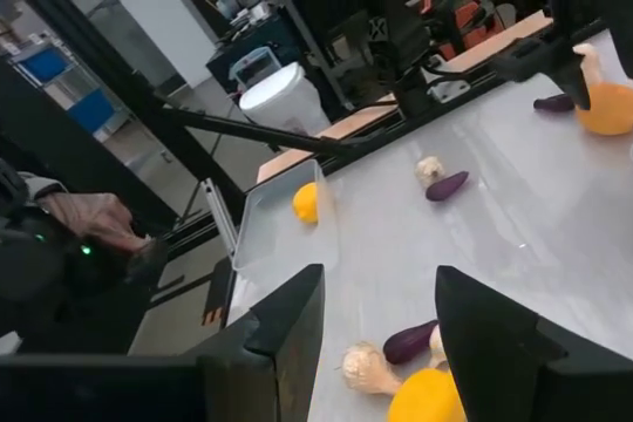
Prompt: Would the yellow lemon-like fruit near (305, 198) lead if the yellow lemon-like fruit near (305, 198) and the small purple eggplant near (407, 344) got reeled in toward the camera together?
Response: no

Prompt: Along the image's horizontal, which way should someone push the yellow lemon-like fruit near (305, 198) to move it toward the small purple eggplant near (407, 344), right or left?
Response: right

Prompt: In the camera view, does sliding the yellow lemon-like fruit near (305, 198) toward the small purple eggplant near (407, 344) mean moving it right or left?
Response: right

Prompt: Suppose a person claims the yellow lemon-like fruit near (305, 198) is closer to the lens than the garlic bulb near (371, 376). Is that person wrong or right?
Response: wrong

